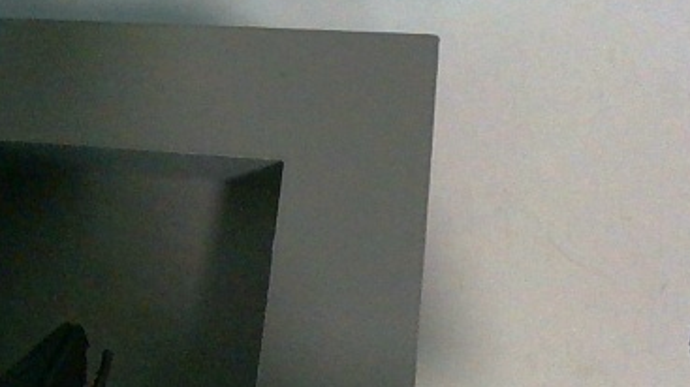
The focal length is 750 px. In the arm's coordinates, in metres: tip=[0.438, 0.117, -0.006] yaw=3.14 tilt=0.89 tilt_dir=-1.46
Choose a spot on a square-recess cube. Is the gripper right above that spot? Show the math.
Square-recess cube: pixel (346, 269)
Spot straight below the gripper: (358, 330)
Gap right in the picture ≈ -0.001 m
Gap up in the picture ≈ 0.007 m
Picture right, in the arm's axes = (cos(yaw), sin(yaw)) = (cos(3.14), sin(3.14)) = (-1.000, 0.002)
Picture up, in the arm's axes = (-sin(yaw), cos(yaw)) = (-0.002, -1.000)
Move = gap right · picture right + gap up · picture up = -0.001 · (-1.000, 0.002) + 0.007 · (-0.002, -1.000) = (0.001, -0.007) m
Goal = tip + move = (0.438, 0.117) + (0.001, -0.007) = (0.439, 0.110) m
Distance to move = √(0.001² + (-0.007)²) = 0.007 m
Lined up (within 0.02 m)? 0.007 < 0.02, so yes
